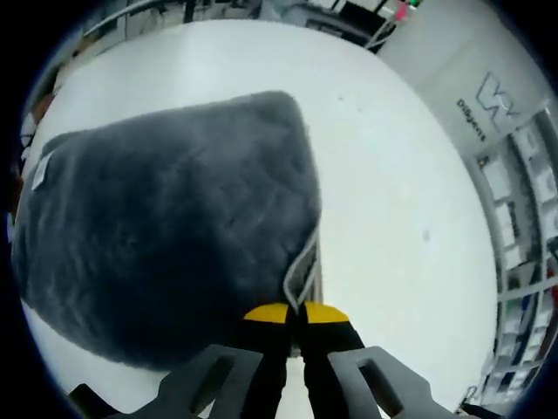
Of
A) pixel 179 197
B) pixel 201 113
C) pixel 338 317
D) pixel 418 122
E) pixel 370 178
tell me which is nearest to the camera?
pixel 338 317

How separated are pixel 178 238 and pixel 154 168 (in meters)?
0.058

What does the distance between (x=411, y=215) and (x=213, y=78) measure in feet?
0.976

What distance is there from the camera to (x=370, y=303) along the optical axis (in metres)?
0.140

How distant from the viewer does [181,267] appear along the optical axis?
0.099 meters

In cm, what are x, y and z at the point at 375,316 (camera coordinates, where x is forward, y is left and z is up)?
(13.7, -7.5, -8.8)

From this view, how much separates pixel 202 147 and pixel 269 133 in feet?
0.193

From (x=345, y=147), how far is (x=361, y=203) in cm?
6.8

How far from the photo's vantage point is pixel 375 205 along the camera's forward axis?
0.175 m

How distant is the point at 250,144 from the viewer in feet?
0.459

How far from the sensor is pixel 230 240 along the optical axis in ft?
0.375

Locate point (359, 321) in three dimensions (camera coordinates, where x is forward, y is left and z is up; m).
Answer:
(0.131, -0.057, -0.087)

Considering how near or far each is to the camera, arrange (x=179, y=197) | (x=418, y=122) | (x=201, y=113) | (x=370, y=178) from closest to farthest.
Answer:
(x=179, y=197) → (x=201, y=113) → (x=370, y=178) → (x=418, y=122)

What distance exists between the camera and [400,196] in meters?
0.197

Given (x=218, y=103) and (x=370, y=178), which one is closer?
(x=218, y=103)

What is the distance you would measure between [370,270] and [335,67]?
37.2 cm

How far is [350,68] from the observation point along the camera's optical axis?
0.307m

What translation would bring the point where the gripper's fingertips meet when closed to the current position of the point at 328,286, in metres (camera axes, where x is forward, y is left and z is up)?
(0.004, -0.016, 0.003)

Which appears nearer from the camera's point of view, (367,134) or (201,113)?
(201,113)

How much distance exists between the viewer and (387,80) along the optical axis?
0.389 meters

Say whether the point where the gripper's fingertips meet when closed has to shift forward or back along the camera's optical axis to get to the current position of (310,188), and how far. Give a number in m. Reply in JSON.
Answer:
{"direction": "forward", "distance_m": 0.023}

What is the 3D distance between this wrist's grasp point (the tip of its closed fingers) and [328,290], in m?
0.017

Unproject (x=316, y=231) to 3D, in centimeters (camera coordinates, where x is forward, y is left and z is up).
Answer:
(13.8, -1.8, -1.0)

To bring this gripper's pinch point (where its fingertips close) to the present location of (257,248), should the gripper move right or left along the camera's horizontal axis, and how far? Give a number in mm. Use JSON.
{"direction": "left", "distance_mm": 34}

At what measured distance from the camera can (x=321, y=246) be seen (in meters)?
0.140

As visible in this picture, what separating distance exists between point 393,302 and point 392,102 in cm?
40.2

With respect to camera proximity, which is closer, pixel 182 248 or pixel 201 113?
pixel 182 248
